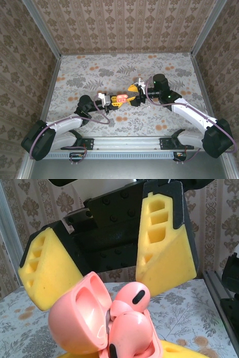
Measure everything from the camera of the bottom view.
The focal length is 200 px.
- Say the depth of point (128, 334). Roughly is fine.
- 6 centimeters
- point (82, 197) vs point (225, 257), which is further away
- point (225, 257)
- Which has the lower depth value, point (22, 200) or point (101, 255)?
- point (101, 255)
